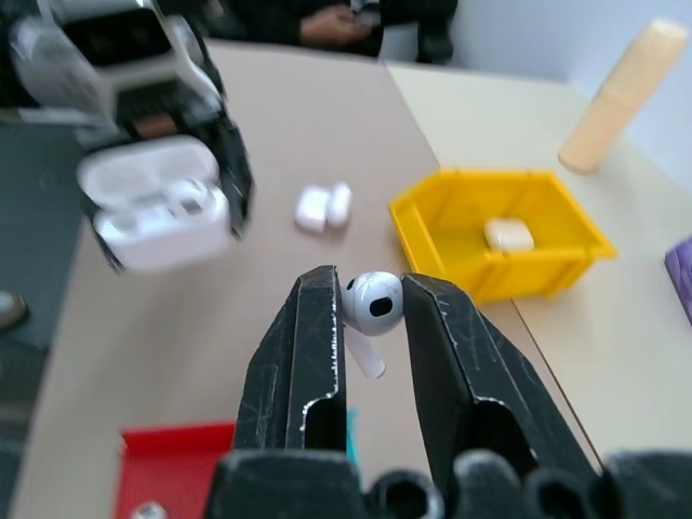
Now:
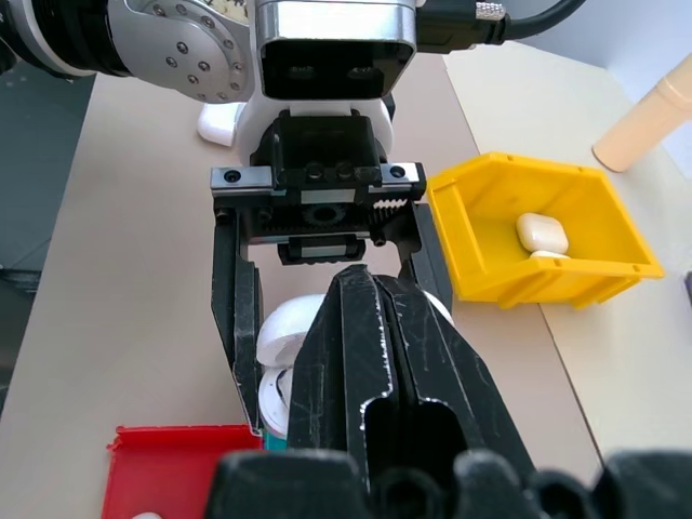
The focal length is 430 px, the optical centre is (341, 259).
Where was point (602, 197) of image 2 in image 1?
[554, 193]
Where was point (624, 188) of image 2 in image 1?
[594, 185]
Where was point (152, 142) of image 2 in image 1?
hidden
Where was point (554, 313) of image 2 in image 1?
[525, 304]
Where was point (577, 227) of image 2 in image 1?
[538, 224]
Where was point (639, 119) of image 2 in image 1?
[592, 120]
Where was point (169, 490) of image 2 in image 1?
[169, 487]
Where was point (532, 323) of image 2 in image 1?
[505, 317]
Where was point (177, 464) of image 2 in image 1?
[176, 465]
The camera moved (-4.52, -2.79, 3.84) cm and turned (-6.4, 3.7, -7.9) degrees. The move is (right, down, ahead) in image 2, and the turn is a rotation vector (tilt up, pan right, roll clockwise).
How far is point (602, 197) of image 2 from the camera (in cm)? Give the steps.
Same point in image 1: (554, 193)
Lens distortion: small
Without the rotation = (554, 193) rotated by (6.4, -3.7, 7.9) degrees = (534, 174)
Disparity in x = 534 - 602 = -68 px
Pixels from centre = 534 - 341 = 193 px
Depth = (focal length · move right - pixels from centre · move ahead) / disparity = (430 · (-4.52) - 193 · 3.84) / (-68) = (-1943.6 - 741.12) / (-68) = -2684.72 / (-68) = 39.5 cm
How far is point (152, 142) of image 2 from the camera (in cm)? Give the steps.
Same point in image 1: hidden, so can't triangulate
Depth by eye ≈ 34.0 cm
